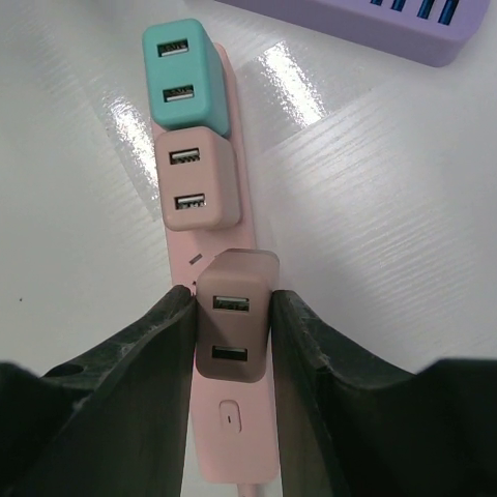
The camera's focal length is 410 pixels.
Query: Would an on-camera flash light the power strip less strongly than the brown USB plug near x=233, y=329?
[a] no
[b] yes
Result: b
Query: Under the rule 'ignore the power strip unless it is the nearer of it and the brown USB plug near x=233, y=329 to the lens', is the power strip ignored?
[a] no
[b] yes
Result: b
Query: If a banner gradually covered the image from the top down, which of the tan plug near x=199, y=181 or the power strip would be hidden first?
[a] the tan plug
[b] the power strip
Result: a
